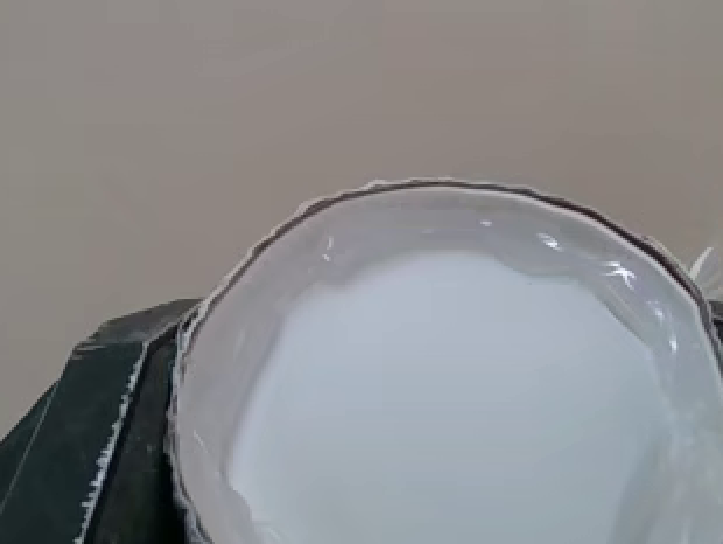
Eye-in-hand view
Looking at this photo, what's the depth of pixel (698, 358) (centimeters)? Just the number.
7.9
Pixel (253, 414): less than 3 cm from camera? (yes/no)
No
Compute the depth of pixel (682, 328) in camera coordinates. [centimeters] Just the number.
8.1
